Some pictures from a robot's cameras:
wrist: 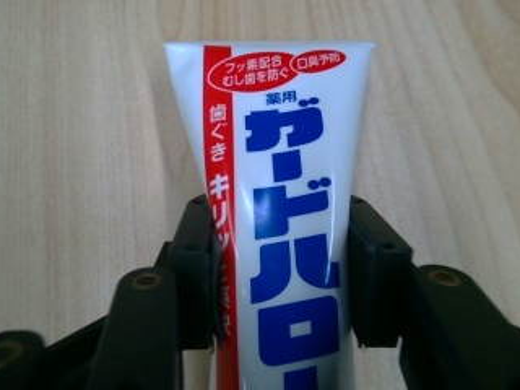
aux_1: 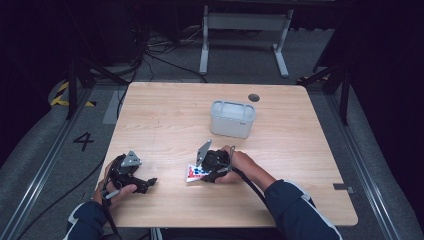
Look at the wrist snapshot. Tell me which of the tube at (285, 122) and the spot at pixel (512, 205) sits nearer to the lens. The tube at (285, 122).
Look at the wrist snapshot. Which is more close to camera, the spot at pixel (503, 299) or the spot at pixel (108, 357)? The spot at pixel (108, 357).
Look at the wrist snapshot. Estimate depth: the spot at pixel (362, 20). 12.6 cm.
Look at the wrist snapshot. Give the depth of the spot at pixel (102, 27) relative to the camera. 11.7 cm.
